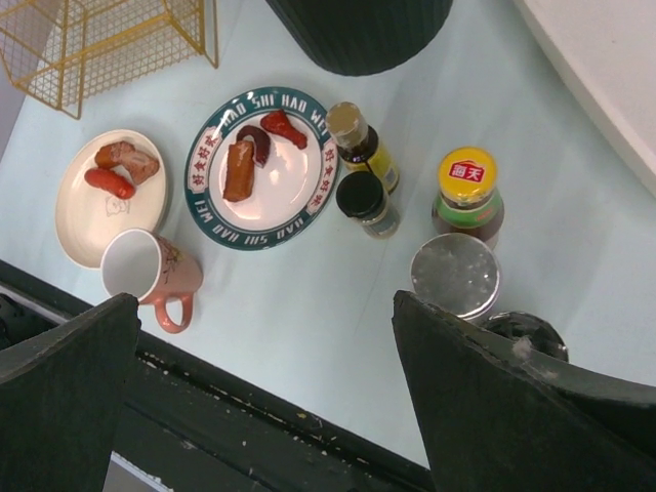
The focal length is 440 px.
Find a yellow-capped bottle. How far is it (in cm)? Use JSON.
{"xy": [363, 153], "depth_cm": 37.4}
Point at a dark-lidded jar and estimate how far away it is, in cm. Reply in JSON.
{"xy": [360, 195], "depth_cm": 37.3}
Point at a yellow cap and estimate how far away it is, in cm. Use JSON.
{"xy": [468, 169], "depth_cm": 25.8}
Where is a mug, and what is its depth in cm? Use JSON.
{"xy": [146, 267], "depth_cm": 49.7}
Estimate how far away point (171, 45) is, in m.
0.637
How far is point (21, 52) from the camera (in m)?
0.776
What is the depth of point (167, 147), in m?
0.607
